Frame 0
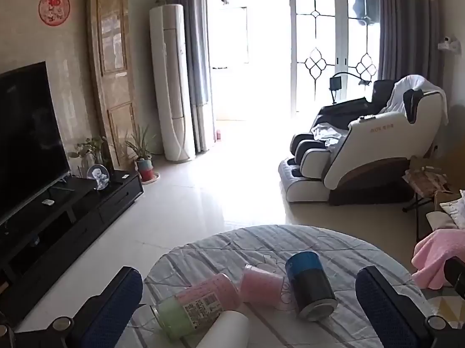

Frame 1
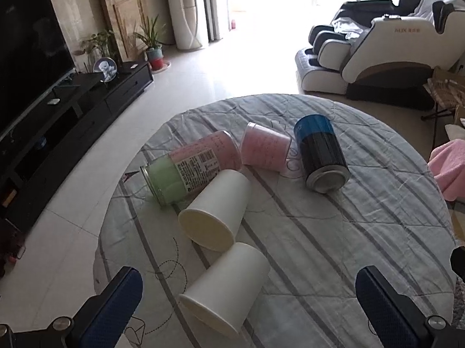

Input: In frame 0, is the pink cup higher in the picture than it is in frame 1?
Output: No
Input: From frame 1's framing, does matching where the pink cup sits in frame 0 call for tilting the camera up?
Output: Yes
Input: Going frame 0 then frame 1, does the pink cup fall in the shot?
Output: No
